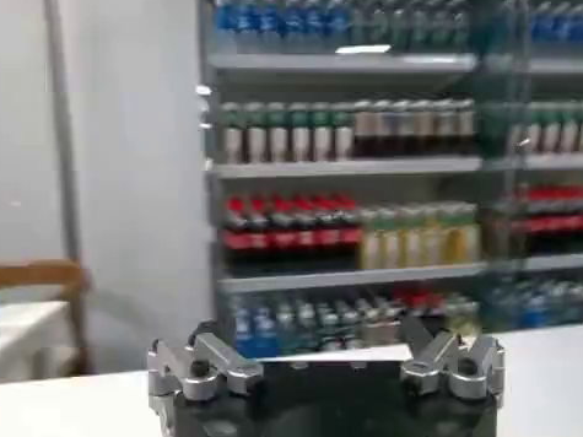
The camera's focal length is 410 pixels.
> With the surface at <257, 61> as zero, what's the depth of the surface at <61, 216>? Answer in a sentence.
The front-to-back separation from the surface at <257, 61> back to the surface at <61, 216> is 1.6 feet.
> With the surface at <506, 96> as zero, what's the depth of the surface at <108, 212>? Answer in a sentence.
The front-to-back separation from the surface at <506, 96> back to the surface at <108, 212> is 1.7 feet.
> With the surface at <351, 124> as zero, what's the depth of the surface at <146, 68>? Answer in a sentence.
The front-to-back separation from the surface at <351, 124> back to the surface at <146, 68> is 1.3 feet.
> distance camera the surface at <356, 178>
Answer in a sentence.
Measured from the camera, the surface at <356, 178> is 5.5 feet away.
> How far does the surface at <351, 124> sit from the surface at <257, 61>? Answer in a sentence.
The 3D distance between the surface at <257, 61> and the surface at <351, 124> comes to 1.2 feet.
